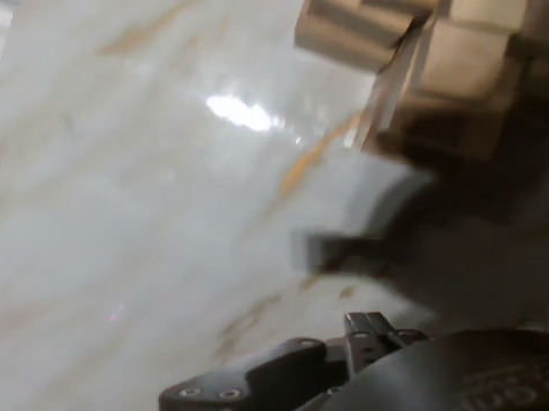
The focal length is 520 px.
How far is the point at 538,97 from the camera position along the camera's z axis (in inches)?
11.18

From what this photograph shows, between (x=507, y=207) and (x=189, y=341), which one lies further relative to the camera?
(x=189, y=341)

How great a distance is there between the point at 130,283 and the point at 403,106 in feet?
0.783

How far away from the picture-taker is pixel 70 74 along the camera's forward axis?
1.182 feet

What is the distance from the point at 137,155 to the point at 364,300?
19.3 centimetres

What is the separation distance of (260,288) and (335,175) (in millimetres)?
99

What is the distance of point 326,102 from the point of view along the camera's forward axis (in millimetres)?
355

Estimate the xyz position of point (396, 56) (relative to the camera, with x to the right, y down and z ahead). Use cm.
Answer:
(6.8, -8.3, 28.8)

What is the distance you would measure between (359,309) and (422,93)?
0.195m

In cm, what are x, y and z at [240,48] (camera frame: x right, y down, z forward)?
(-2.3, -10.7, 35.2)

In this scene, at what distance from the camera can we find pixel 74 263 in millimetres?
381

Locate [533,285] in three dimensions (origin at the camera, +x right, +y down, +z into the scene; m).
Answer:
(0.183, 0.057, 0.366)

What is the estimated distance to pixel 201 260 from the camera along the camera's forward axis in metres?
0.376

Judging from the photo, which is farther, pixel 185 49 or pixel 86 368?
pixel 86 368

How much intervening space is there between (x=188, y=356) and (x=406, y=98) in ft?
0.826

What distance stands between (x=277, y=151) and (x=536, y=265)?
199 millimetres

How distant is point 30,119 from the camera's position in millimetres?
366

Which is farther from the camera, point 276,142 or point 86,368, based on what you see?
point 86,368

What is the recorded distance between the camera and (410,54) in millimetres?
253

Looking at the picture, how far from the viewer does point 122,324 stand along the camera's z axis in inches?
15.22

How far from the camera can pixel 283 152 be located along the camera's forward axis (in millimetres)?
361
